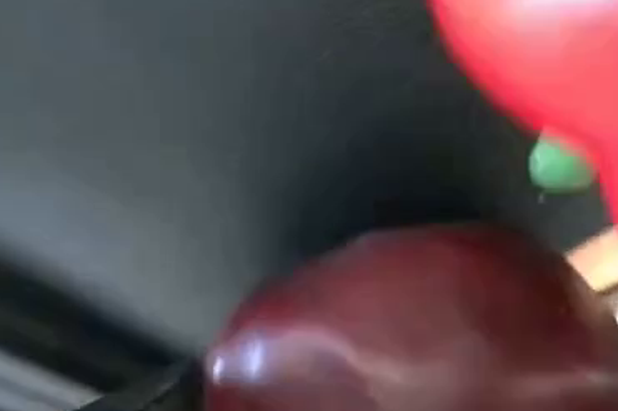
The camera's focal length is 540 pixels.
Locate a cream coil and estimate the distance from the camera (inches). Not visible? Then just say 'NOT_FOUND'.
NOT_FOUND
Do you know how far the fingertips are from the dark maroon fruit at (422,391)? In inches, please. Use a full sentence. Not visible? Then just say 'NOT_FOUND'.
Right now, the dark maroon fruit at (422,391) is 1.2 inches from the gripper tips.
